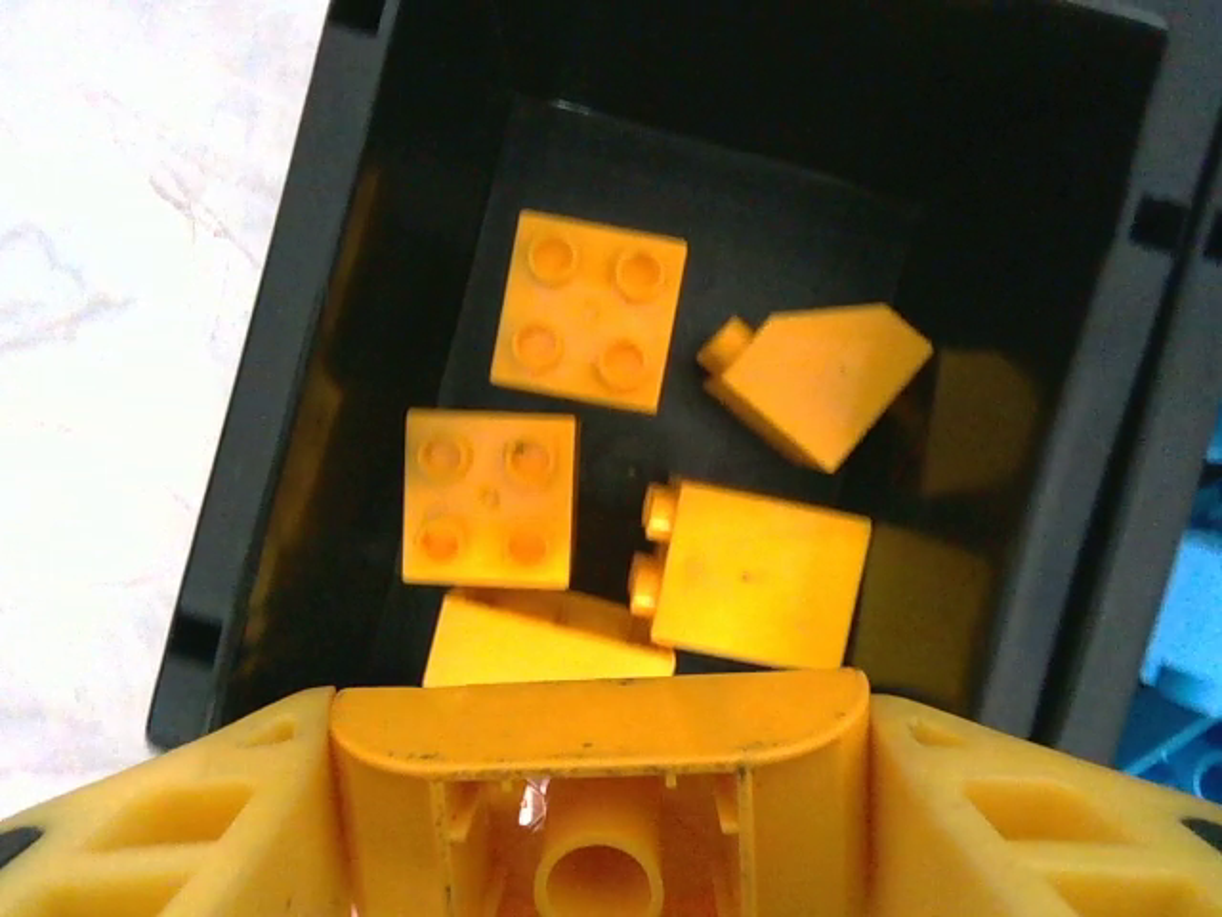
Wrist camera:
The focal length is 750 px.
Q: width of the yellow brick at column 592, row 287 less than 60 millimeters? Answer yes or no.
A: Yes.
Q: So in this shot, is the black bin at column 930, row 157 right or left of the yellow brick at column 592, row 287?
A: Right.
